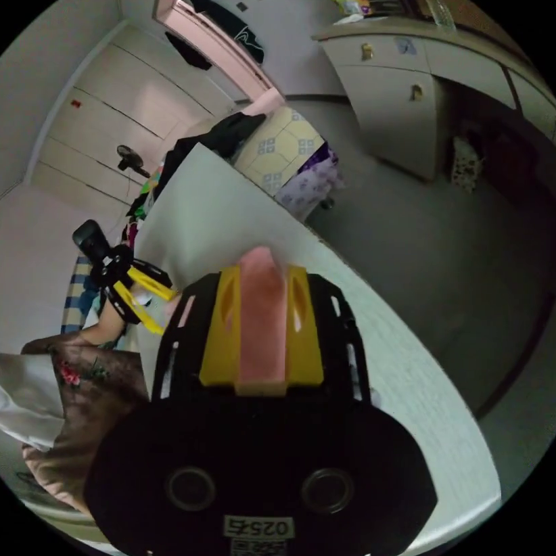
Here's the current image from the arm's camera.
Estimate the camera's range to the point at [408, 393]. Tell me briefly.
Looks like 10.2 cm.
I need the actual distance from the point at [408, 393] to the point at [131, 141], not the on-screen one. Tell me briefly.
Somewhere around 310.0 cm.
The point at [421, 318] is how far from the camera? Tell me briefly.
The point at [421, 318] sits about 61.0 cm away.
Length of the straight line joining the point at [372, 110] and the point at [140, 164]? Tell me briefly.
Around 216.7 cm.
Checking: how far is the point at [372, 110] from my camera right now? Tell me briefly.
Approximately 51.3 cm.
What is the distance between the camera and the point at [171, 157]? Tell me briefly.
That's 68.1 cm.
Report the depth value at the point at [130, 154]. Tell me briefly.
134.4 cm.
